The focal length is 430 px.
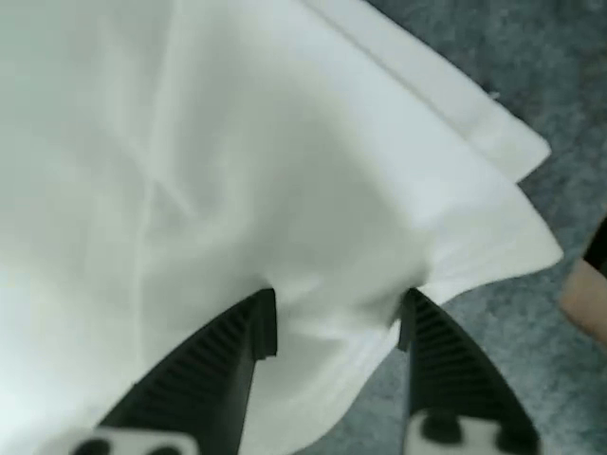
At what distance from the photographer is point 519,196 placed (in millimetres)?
109

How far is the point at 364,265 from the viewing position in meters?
0.118

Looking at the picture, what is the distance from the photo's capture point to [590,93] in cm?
9.8

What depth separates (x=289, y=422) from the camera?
14.3 centimetres

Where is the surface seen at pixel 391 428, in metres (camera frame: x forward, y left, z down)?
(0.153, -0.032, 0.071)

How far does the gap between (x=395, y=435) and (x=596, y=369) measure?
0.071m

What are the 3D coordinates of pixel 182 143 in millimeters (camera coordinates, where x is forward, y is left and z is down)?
(101, 28, -20)

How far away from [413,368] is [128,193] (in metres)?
0.079

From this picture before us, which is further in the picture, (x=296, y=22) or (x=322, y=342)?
(x=322, y=342)

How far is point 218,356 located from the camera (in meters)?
0.100

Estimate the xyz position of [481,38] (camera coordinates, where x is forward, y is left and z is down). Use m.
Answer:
(0.092, -0.038, -0.041)

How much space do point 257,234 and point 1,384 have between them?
3.85 inches

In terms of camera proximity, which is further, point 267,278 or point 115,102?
point 267,278

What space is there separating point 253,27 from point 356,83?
0.025 meters

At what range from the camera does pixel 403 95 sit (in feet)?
0.320

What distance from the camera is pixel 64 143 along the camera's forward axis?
3.94 inches

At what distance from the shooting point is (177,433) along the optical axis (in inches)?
3.11

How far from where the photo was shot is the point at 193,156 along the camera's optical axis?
0.103m

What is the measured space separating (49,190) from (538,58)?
4.62 inches

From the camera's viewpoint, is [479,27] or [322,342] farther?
[322,342]
